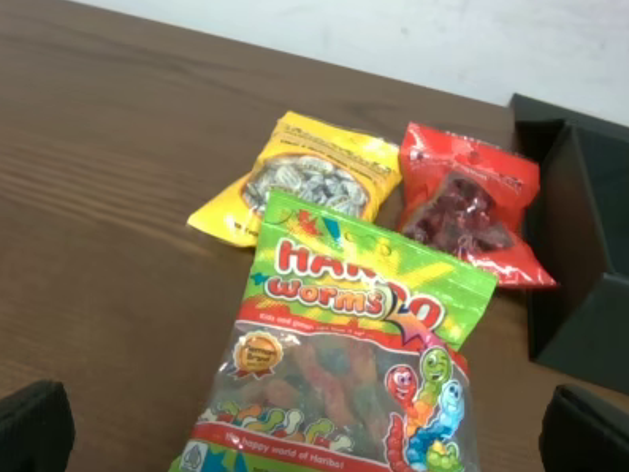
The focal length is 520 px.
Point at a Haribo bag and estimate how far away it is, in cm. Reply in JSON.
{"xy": [333, 433], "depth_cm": 23.2}
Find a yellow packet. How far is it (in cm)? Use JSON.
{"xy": [325, 163], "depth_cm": 37.3}
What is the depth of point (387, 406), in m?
0.247
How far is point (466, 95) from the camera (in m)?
0.625
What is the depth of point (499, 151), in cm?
41.7
